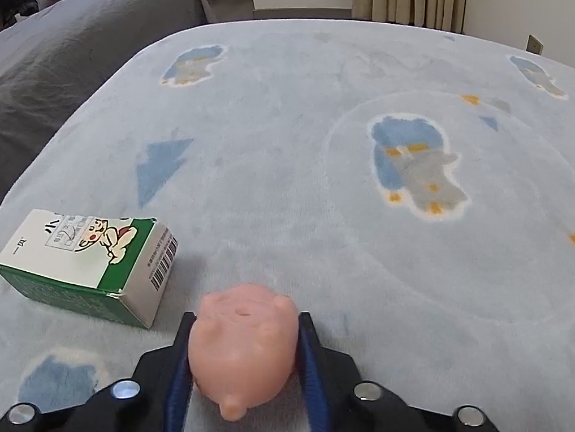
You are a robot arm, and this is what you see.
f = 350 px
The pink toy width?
About 3.1 centimeters.
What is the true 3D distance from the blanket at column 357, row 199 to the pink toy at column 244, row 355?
About 10.3 centimeters.
